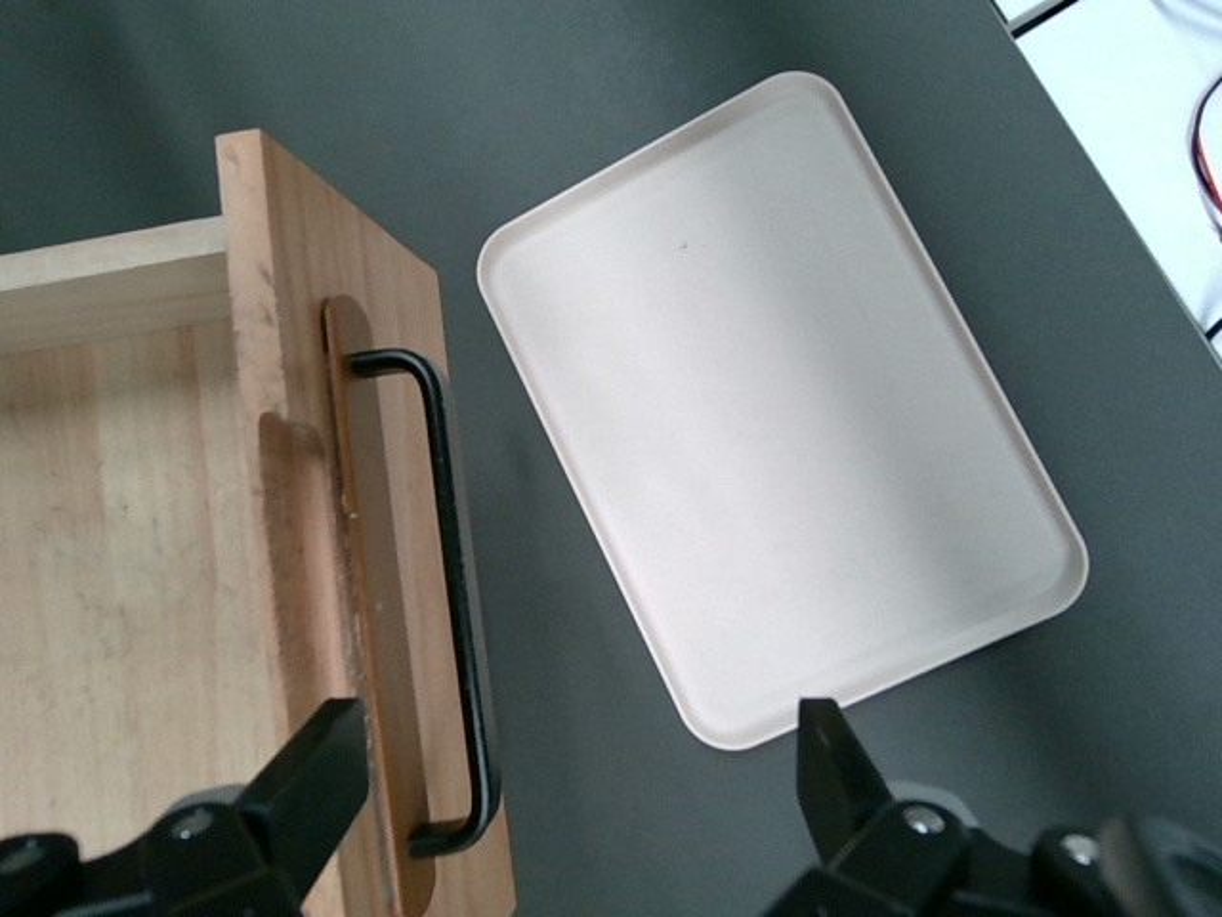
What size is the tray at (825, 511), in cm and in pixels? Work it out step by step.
True span ≈ 39.3 cm
Opposite edges: (642, 149), (906, 677)
Span in the image = √((906 − 642)² + (677 − 149)²) = 590 px
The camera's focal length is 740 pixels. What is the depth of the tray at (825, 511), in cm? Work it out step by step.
Depth = focal length × true span ÷ span in the image = 740 × 39.3 ÷ 590 = 49.3 cm
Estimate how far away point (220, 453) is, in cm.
32.6
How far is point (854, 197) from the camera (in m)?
0.486
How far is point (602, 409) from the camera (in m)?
0.504
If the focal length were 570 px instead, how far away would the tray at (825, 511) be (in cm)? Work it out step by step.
Depth = focal length × true span ÷ span in the image = 570 × 39.3 ÷ 590 = 38.0 cm
